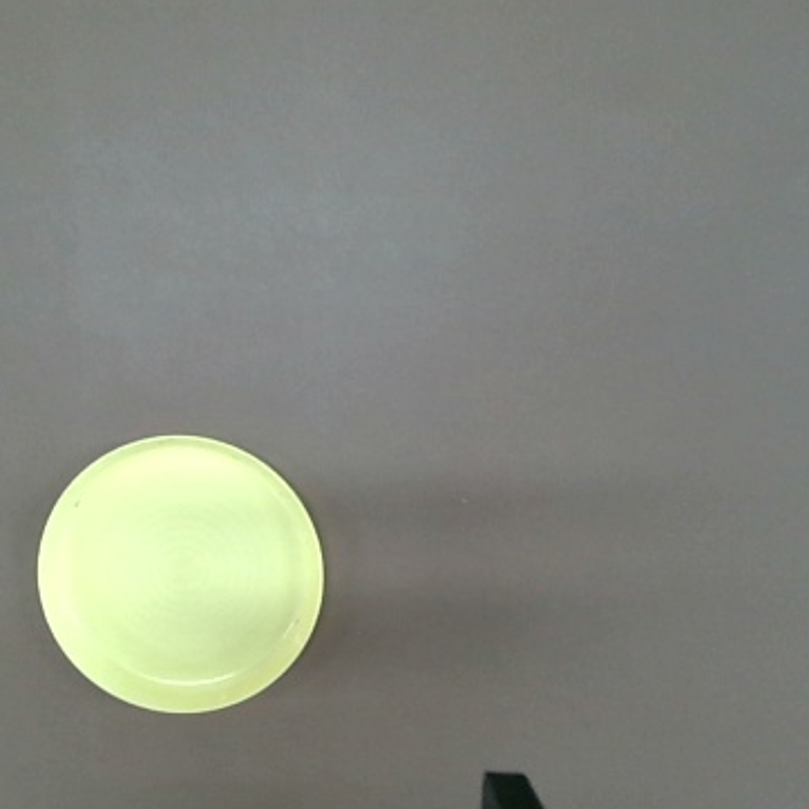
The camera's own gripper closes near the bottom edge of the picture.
Tell me whether the jaws would still fall short of the yellow plate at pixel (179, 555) once pushed 7 inches along their axis.
Answer:
yes
sideways offset the yellow plate vs gripper
(Unit: inches)
Answer:
2.3 to the left
